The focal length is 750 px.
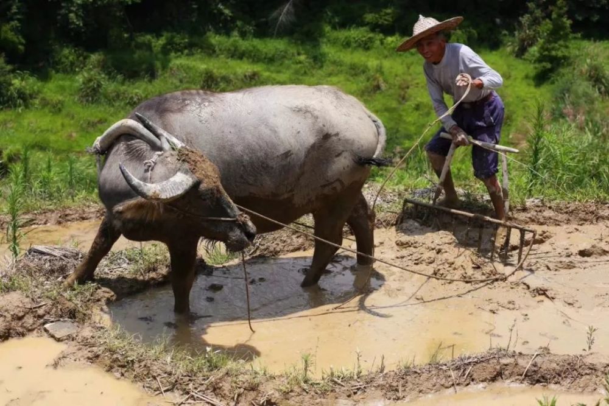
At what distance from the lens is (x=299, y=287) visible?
19.7 feet

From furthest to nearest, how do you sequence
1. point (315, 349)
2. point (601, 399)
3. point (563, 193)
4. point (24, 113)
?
point (24, 113), point (563, 193), point (315, 349), point (601, 399)

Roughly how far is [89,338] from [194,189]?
1.16m

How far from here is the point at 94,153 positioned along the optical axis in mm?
5121

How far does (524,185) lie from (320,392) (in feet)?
13.8

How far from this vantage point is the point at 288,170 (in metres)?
5.29

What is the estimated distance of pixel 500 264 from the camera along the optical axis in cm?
615

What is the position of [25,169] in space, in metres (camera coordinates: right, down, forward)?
(-3.05, -0.37, 8.16)

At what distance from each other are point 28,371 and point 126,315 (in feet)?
3.27

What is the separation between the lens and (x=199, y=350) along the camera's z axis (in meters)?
4.92

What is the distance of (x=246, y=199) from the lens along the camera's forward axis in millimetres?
5234

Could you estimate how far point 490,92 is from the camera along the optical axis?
20.1 ft

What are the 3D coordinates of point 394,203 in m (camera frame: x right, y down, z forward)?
(0.89, 0.00, 7.34)

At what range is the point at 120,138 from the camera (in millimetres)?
5023

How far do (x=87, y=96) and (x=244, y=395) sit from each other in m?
8.91

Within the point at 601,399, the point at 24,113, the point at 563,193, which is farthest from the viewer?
the point at 24,113

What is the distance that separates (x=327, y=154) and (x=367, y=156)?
342mm

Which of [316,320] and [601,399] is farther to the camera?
[316,320]

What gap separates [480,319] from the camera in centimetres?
540

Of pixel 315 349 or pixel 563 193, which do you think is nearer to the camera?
pixel 315 349

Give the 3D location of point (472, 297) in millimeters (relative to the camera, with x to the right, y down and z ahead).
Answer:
(1285, 728, 5711)

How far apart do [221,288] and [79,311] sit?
1218 millimetres
